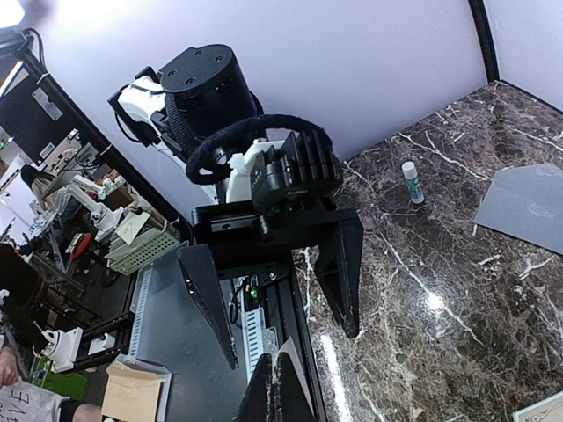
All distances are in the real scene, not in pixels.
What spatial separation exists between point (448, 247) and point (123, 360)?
0.70m

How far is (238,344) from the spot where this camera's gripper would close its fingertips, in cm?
48.5

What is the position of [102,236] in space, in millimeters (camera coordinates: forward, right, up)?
(1203, -765, -109)

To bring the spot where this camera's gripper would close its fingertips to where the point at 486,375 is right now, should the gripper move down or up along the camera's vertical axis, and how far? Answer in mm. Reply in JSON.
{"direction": "down", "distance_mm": 160}

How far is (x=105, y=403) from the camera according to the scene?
558mm

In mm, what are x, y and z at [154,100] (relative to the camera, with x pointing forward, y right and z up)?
(335, -146, 137)

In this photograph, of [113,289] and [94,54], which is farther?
[113,289]

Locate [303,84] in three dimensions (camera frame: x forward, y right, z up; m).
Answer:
(0.651, 0.069, 0.292)

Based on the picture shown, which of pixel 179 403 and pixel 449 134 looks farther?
pixel 449 134

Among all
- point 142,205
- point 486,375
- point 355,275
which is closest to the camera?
point 355,275

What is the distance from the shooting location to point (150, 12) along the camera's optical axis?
1.661 ft

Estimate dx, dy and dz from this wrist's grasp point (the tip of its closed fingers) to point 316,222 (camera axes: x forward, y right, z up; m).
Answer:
(0.103, 0.028, 0.045)

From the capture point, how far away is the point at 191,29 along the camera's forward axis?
0.55 meters

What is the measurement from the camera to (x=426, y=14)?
1.840 ft

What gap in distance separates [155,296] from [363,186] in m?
0.62

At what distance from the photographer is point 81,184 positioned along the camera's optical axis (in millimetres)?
1115

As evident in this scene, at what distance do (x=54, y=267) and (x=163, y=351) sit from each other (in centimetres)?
304.9

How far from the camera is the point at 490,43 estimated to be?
58.1 cm

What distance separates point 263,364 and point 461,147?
25.59 inches

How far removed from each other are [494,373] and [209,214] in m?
0.40

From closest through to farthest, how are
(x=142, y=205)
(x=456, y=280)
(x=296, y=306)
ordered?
(x=456, y=280) → (x=296, y=306) → (x=142, y=205)

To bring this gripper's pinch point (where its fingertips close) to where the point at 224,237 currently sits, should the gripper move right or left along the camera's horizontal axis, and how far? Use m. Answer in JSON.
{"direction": "left", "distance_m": 0.034}

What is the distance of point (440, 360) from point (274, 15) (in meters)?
0.69

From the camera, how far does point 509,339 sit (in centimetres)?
29.1

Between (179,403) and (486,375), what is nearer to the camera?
(486,375)

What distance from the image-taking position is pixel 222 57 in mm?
192

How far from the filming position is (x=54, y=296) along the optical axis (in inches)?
86.71
